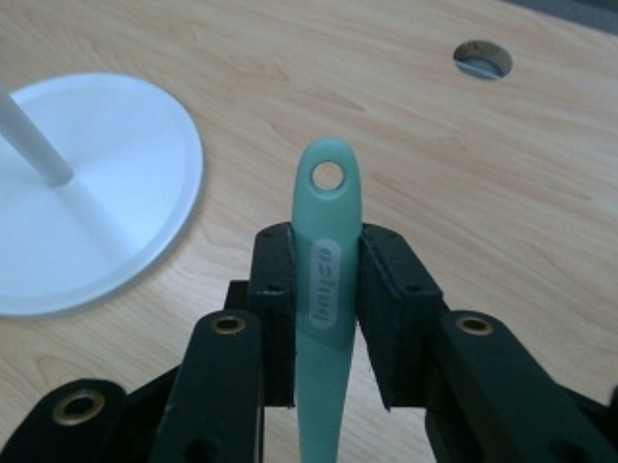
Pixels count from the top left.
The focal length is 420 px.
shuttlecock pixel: not in the image
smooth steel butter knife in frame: no
teal utensil (x, y): (325,261)
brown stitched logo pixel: no brown stitched logo in view
